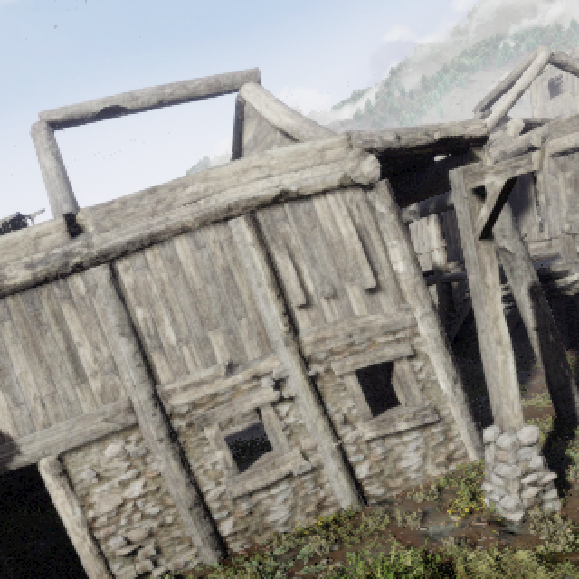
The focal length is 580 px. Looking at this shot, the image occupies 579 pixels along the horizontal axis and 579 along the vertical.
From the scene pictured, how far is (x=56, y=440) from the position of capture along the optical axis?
8194 millimetres

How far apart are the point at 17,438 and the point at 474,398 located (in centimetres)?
999

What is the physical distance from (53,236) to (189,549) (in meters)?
5.29

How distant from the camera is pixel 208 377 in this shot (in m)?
8.99

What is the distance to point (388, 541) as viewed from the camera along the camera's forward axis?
8162mm

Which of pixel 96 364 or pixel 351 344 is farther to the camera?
pixel 351 344

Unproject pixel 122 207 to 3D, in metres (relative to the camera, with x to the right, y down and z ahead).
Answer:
(-2.58, -1.21, 8.97)

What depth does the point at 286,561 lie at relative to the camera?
817 cm

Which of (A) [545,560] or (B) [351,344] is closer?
(A) [545,560]

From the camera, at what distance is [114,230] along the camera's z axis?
29.2 feet

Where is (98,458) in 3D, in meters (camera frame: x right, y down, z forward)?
(-2.95, 2.59, 8.37)

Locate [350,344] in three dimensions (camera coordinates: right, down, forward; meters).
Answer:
(0.97, 0.96, 9.78)

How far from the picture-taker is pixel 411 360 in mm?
10056

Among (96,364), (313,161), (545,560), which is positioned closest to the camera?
(545,560)

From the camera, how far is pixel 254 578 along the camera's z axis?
7718mm

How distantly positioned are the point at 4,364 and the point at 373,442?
604cm

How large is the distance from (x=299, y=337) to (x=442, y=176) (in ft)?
14.1

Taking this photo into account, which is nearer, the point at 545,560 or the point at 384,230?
the point at 545,560

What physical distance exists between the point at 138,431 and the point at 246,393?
6.03 feet

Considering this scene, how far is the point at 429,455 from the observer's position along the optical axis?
9.94 metres

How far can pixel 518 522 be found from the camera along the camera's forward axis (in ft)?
26.0

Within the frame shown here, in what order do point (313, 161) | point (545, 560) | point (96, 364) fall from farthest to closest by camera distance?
point (313, 161) → point (96, 364) → point (545, 560)

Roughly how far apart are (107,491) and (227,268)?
3961mm
